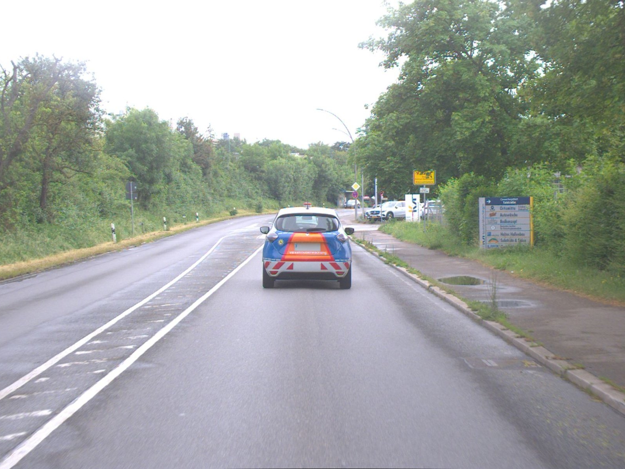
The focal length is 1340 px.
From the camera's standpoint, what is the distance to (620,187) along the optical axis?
85.3ft

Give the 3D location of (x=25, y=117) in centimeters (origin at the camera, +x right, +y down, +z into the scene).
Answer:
(-1026, -417, 4792)

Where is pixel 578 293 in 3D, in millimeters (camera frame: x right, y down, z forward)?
(4437, 976, 22240)

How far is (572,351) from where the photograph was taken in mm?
13695

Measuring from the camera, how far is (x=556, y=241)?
3432 centimetres

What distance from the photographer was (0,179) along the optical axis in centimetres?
4758

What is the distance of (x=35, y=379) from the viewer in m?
11.9

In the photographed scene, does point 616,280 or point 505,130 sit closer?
point 616,280

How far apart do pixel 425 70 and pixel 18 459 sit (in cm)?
3408

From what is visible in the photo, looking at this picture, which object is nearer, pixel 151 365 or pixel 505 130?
pixel 151 365

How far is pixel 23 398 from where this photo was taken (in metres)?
10.6

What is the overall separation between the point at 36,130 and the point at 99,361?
116 ft

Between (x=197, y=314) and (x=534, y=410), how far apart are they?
9134 mm

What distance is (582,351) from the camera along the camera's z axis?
1362cm

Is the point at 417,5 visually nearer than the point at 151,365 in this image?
No

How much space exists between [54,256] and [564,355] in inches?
1181

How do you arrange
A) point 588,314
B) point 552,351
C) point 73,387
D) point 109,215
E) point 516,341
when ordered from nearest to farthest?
point 73,387
point 552,351
point 516,341
point 588,314
point 109,215

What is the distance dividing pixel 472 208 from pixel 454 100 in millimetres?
6267

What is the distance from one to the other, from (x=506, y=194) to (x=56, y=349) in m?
29.1

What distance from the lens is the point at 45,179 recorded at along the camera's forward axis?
183 feet

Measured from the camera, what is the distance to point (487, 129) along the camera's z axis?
4074 centimetres

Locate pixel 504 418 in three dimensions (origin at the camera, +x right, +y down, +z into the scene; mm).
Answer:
(1400, 1333, 9749)

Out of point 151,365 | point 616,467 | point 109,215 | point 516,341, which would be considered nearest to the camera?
point 616,467
